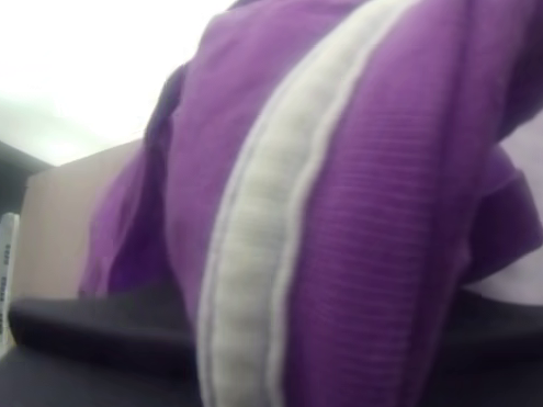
quick q: point (98, 0) farther from cam than point (83, 85)? -> no
quick q: point (32, 245) farther from cam than point (6, 228)? -> no
quick q: point (131, 45) farther from cam than point (162, 8)? -> yes
Looking at this photo, what's the depth of point (11, 116)? -> 81.7cm
Give an estimate of the distance between point (32, 245) and point (11, 116). -> 36.1cm
